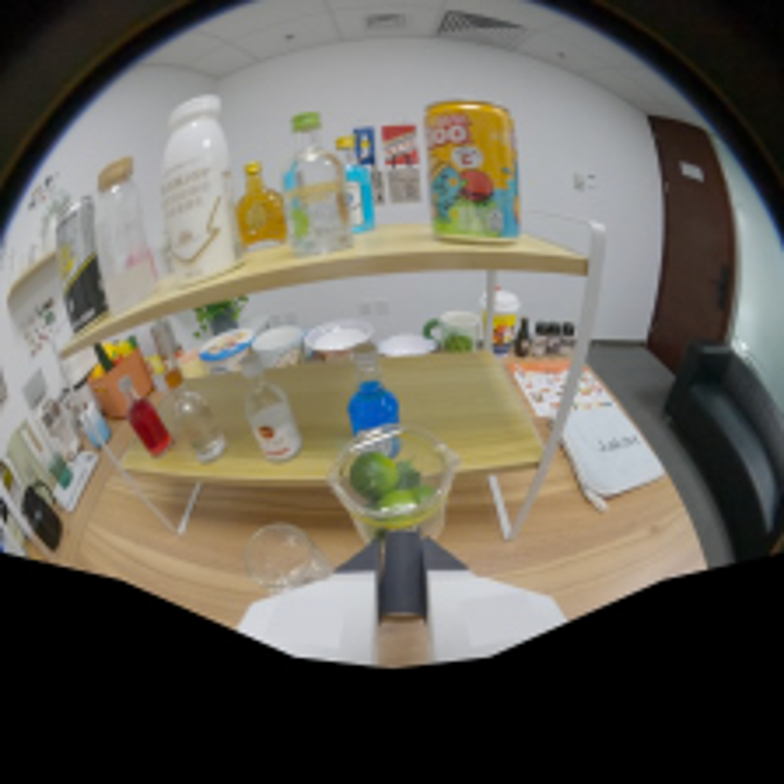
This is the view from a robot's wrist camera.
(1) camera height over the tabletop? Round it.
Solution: ~14 inches
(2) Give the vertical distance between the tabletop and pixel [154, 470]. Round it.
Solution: ~6 inches
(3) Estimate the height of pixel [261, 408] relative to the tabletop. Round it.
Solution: ~9 inches
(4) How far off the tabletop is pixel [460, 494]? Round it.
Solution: ~0 inches
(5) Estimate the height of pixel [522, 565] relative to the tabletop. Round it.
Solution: ~0 inches
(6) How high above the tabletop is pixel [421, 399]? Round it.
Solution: ~6 inches
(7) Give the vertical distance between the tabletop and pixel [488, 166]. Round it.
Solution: ~15 inches
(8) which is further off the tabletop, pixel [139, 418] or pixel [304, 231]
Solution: Pixel [304, 231]
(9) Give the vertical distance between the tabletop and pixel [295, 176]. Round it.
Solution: ~15 inches
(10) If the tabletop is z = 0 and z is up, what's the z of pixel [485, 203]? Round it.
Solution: ~14 inches
